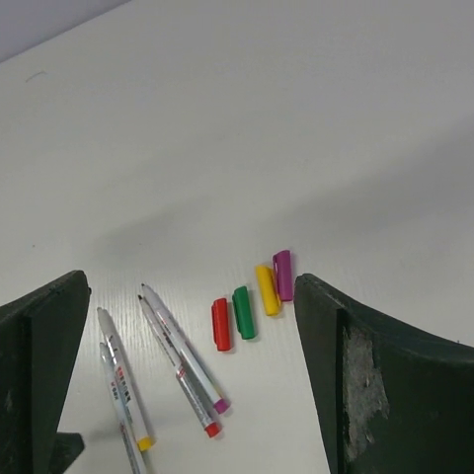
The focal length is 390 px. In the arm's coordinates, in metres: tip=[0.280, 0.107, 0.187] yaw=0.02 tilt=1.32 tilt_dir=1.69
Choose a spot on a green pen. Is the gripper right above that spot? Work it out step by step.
Green pen: at (241, 295)
Spot straight below the gripper: (283, 344)
Error right in the image ≈ -0.030 m
Error up in the image ≈ 0.039 m
Image right, in the arm's axes = (cos(yaw), sin(yaw)) = (cos(0.02), sin(0.02)) = (1.000, 0.020)
Image up, in the arm's axes = (-sin(yaw), cos(yaw)) = (-0.020, 1.000)
Move = error right * image right + error up * image up = -0.030 * (1.000, 0.020) + 0.039 * (-0.020, 1.000) = (-0.031, 0.038) m
New position = tip + move = (0.280, 0.107) + (-0.031, 0.038) = (0.249, 0.145) m
Length of the move = sqrt((-0.031)^2 + 0.038^2) = 0.049 m
Lined up (within 0.02 m)? 0.049 >= 0.02, so no
